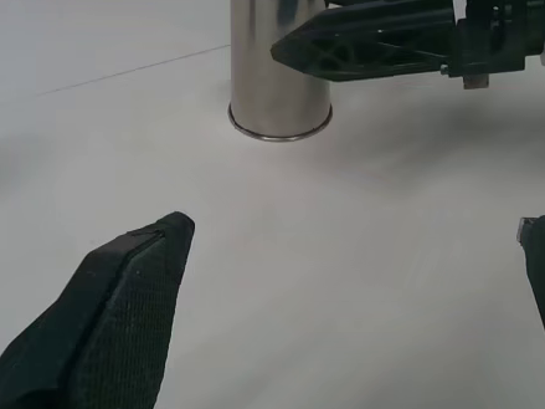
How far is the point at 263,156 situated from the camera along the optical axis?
10.58 inches

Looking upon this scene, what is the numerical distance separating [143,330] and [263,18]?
18.8 cm

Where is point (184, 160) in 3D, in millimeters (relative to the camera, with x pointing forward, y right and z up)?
(270, -47, 24)

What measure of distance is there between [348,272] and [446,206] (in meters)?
0.063

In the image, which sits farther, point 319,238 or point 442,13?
point 319,238

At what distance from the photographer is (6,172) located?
0.268m

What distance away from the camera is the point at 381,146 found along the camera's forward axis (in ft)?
0.879

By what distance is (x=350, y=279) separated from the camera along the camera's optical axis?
205 mm

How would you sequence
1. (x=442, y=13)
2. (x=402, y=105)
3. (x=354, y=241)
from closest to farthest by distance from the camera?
(x=442, y=13) → (x=354, y=241) → (x=402, y=105)

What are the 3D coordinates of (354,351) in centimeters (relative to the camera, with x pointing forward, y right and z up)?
(18.2, 3.1, -5.5)

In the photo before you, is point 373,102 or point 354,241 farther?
point 373,102

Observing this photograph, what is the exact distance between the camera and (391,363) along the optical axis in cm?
17.6

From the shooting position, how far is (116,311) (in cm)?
7.0

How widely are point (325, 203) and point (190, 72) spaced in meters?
0.151

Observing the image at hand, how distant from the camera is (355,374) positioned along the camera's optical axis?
0.175 metres

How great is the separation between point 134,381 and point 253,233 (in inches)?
6.08

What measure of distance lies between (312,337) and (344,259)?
0.133ft

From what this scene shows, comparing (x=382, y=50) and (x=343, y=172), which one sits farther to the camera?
(x=343, y=172)

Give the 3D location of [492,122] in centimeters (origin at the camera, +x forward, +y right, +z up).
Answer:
(27.6, 12.9, 4.8)

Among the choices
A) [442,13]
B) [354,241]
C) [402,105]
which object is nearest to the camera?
[442,13]

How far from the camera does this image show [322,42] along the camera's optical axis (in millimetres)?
187

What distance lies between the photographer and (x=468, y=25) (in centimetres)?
17.2

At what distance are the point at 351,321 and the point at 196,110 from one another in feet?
0.557
